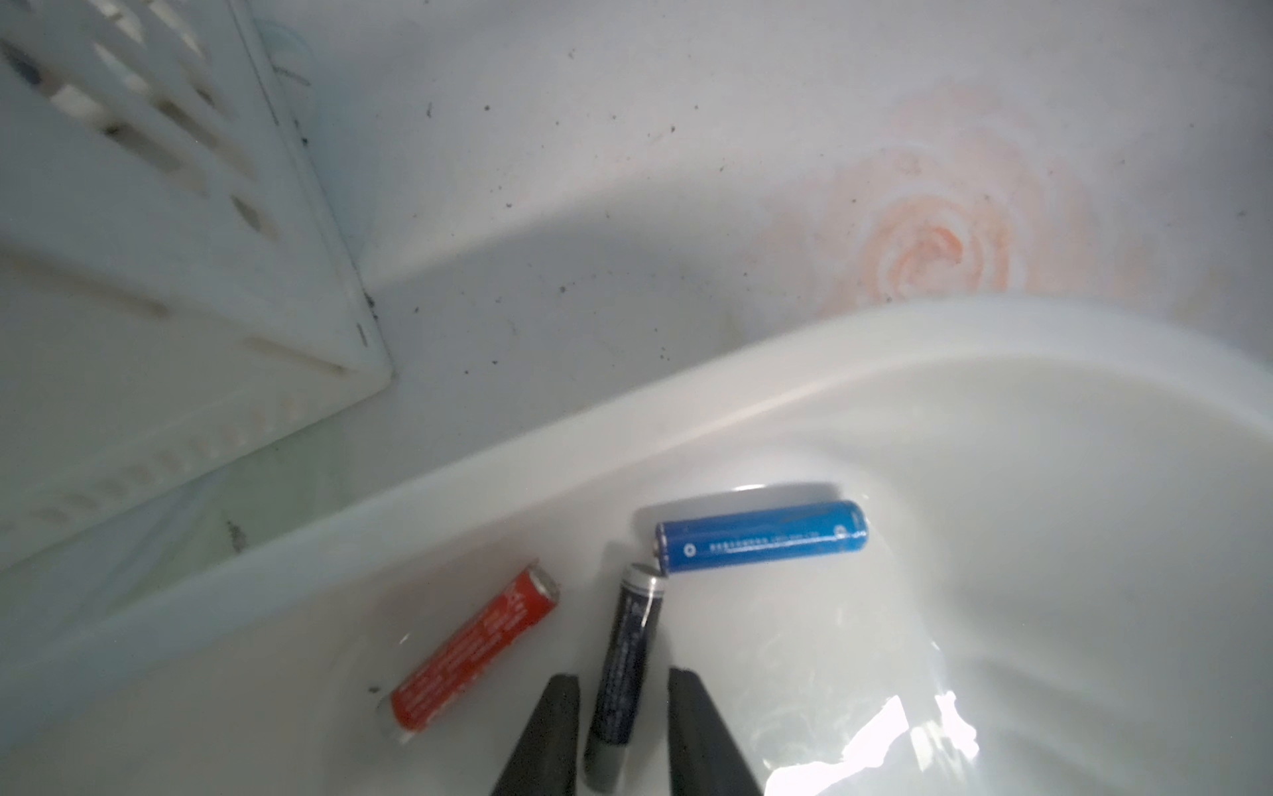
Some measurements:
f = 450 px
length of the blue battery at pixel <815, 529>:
43 millimeters
